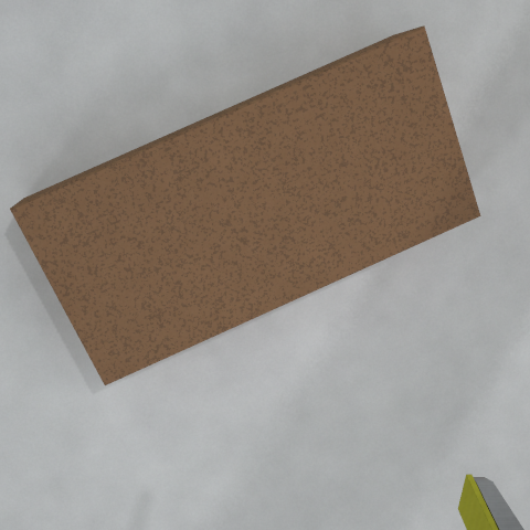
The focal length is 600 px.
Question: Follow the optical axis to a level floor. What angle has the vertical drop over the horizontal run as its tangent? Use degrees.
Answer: about 72°

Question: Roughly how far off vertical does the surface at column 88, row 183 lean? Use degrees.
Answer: about 89°

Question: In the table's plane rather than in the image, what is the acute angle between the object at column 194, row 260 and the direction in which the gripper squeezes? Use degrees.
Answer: about 22°

